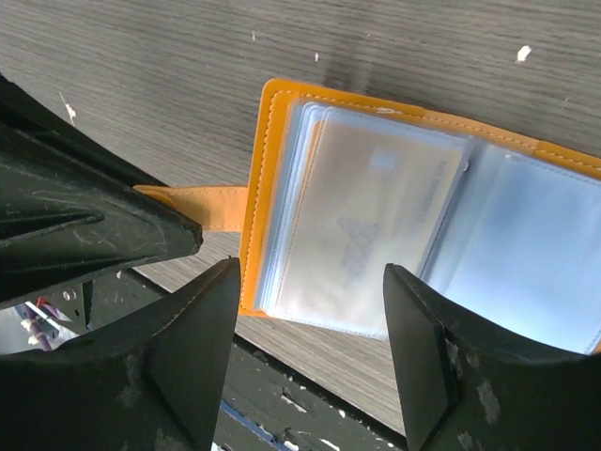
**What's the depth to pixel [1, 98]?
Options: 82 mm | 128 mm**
128 mm

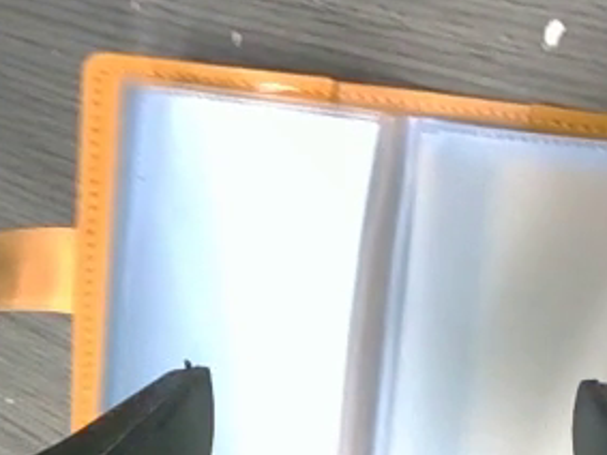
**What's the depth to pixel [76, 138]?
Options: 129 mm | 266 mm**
266 mm

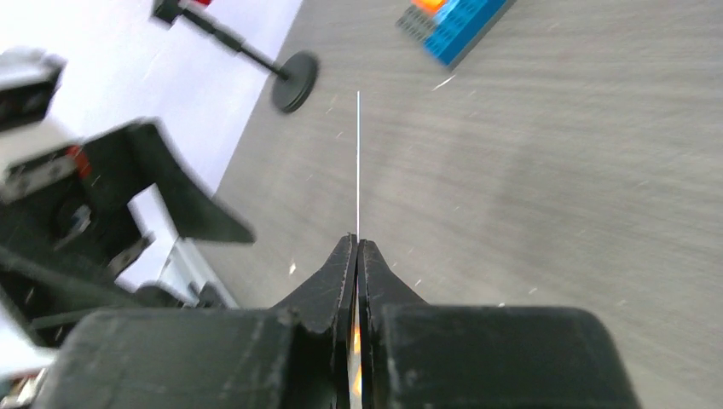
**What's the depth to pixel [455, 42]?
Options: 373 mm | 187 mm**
373 mm

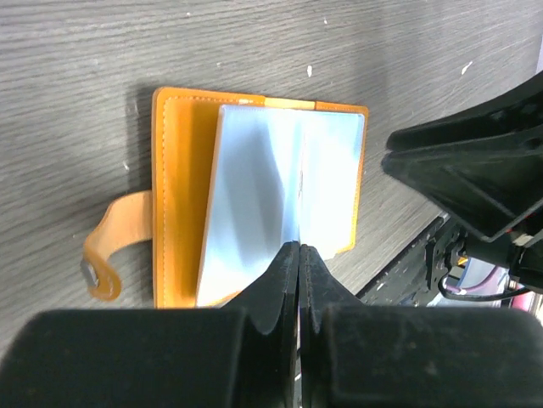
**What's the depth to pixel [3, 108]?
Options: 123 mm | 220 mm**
123 mm

